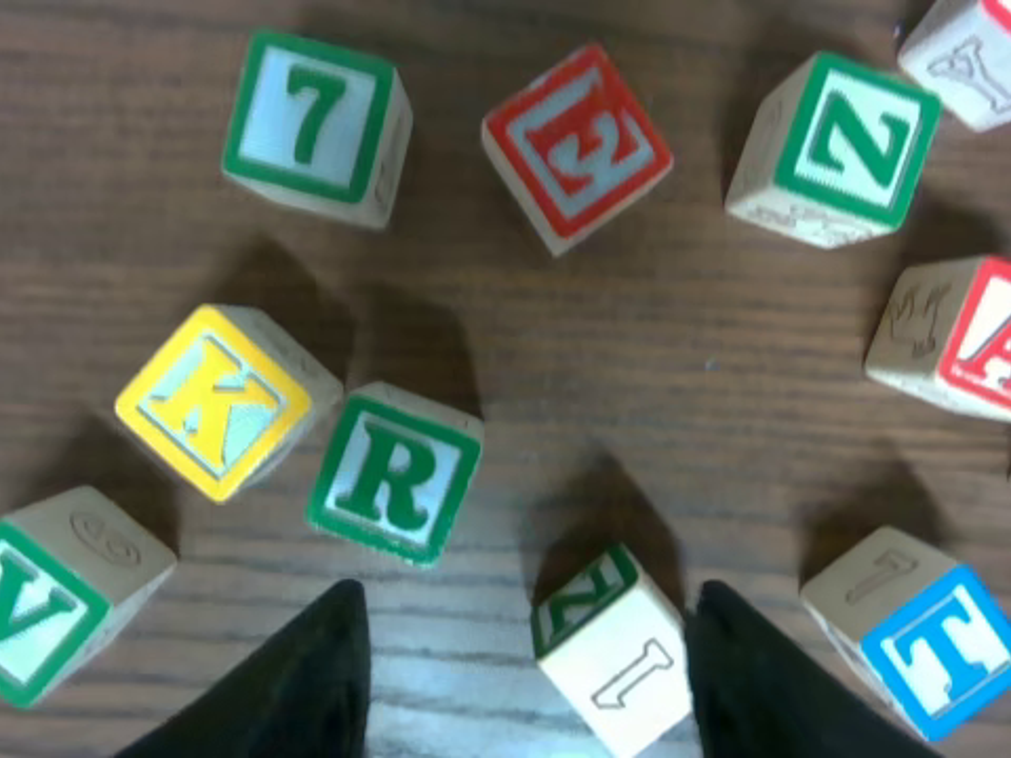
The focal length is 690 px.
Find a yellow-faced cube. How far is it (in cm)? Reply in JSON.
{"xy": [230, 392], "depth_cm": 13.9}
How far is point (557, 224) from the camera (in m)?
0.14
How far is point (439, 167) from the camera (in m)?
0.17
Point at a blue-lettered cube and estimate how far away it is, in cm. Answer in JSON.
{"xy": [913, 622], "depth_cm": 14.9}
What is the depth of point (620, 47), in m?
0.17
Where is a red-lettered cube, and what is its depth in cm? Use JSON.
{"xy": [576, 148], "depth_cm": 13.9}
